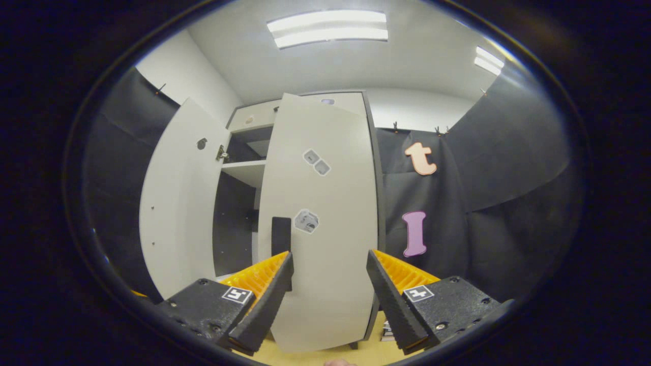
[request] Which one is less deep in the scene, the spot at pixel (216, 247) or the spot at pixel (346, 280)?
[reply] the spot at pixel (346, 280)
[request] The spot at pixel (263, 198) vs the spot at pixel (250, 207): is the first one nearer the camera? Return a boolean.
[reply] true
[request] Compute the depth of the spot at pixel (302, 234) in camera coordinates.
[reply] 0.325 m
[request] Distance of the spot at pixel (421, 261) relative to the spot at pixel (263, 198)?
[reply] 0.892 m
[request] Give me the depth of the spot at pixel (433, 123).
[reply] 1.414 m
[request] dist the spot at pixel (346, 280) to the spot at pixel (250, 207)?
[reply] 0.560 m
[request] depth from camera for the spot at pixel (421, 261)
[reply] 0.717 m
